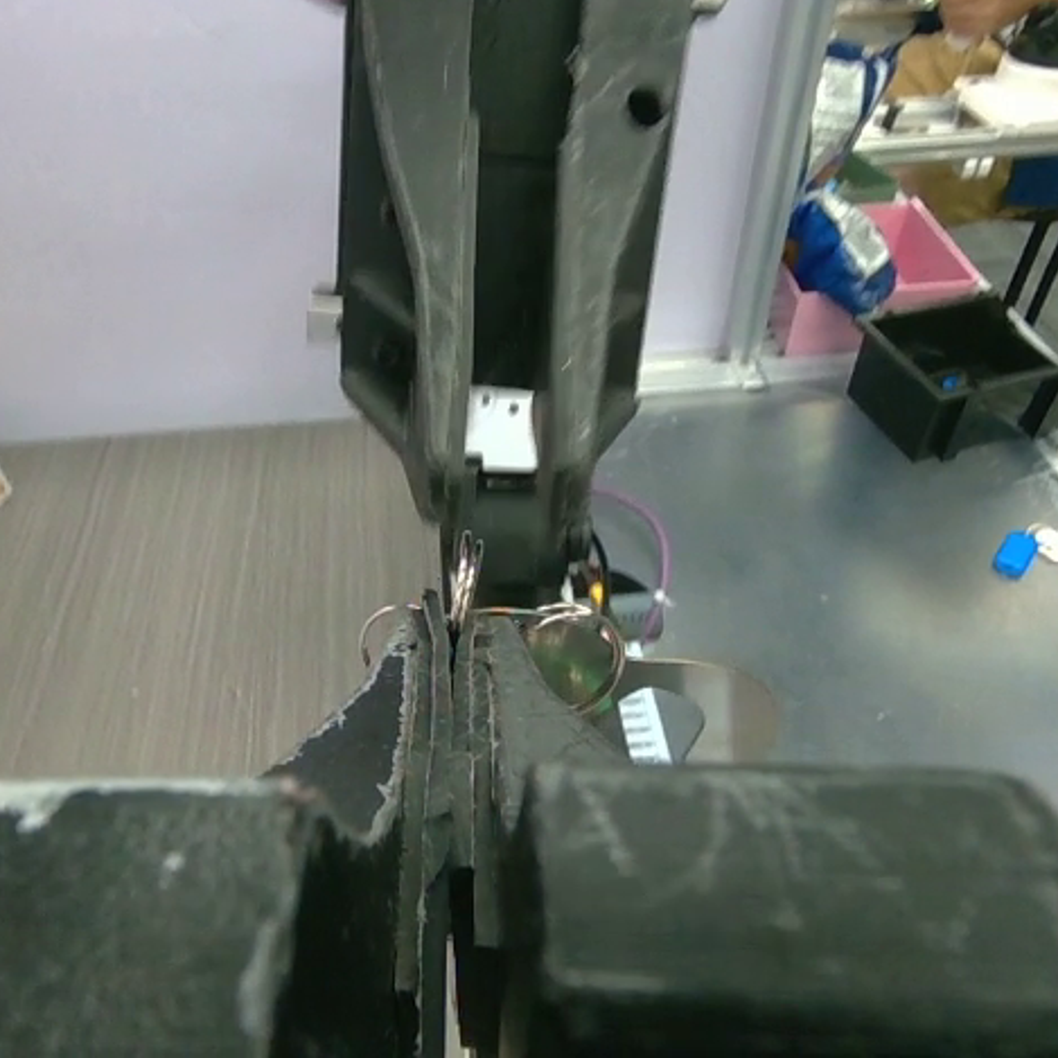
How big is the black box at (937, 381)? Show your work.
Real size ≈ 16.5 cm
Opposite edges: (852, 399), (1051, 359)
Apparent size = √((1051 - 852)² + (399 - 359)²) = 203 px
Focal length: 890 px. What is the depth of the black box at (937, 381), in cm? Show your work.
Distance from the camera = focal length · real size / apparent size = 890 · 16.5 / 203 = 72.3 cm
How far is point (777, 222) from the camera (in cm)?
75.1
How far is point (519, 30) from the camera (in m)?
0.168
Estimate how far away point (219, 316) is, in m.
0.775
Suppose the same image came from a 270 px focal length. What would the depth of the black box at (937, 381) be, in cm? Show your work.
Distance from the camera = focal length · real size / apparent size = 270 · 16.5 / 203 = 21.9 cm
